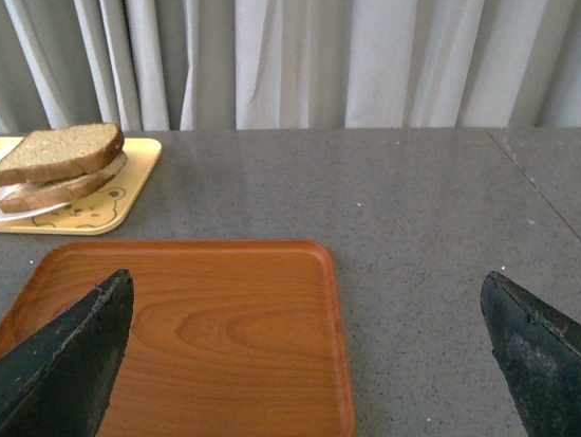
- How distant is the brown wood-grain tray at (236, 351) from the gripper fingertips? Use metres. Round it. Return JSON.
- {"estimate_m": 0.28}
